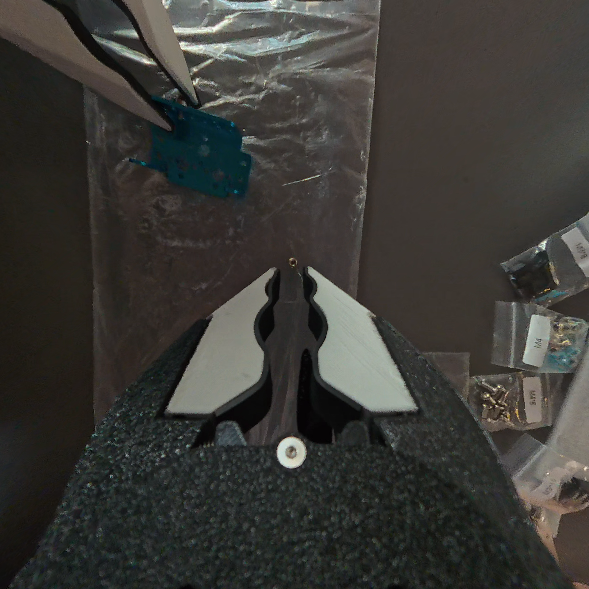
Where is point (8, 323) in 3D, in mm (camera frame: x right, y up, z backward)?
(-197, -20, -170)

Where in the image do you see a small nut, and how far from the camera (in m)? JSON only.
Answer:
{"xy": [291, 261], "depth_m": 0.160}

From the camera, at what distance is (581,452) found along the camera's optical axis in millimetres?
160

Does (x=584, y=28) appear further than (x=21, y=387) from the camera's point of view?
No

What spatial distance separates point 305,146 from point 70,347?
20.7 cm

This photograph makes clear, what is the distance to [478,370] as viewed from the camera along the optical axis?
16.2cm

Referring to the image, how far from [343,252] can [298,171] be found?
0.190ft

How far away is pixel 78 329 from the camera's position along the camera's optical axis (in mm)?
169

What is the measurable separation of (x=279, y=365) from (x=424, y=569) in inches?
5.24

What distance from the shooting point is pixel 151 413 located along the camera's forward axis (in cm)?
6.3

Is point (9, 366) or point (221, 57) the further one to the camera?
point (9, 366)

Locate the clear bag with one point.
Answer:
(318, 128)

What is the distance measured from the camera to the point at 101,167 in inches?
6.22

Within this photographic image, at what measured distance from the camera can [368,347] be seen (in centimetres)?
8.2

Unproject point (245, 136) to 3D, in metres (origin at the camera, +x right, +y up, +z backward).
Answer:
(-0.031, 0.098, -0.153)

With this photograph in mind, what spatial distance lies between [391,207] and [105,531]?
0.570 ft

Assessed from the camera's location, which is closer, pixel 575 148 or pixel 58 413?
pixel 575 148

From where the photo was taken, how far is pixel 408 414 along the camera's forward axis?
63 millimetres

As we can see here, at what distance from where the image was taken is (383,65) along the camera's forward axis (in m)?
0.15
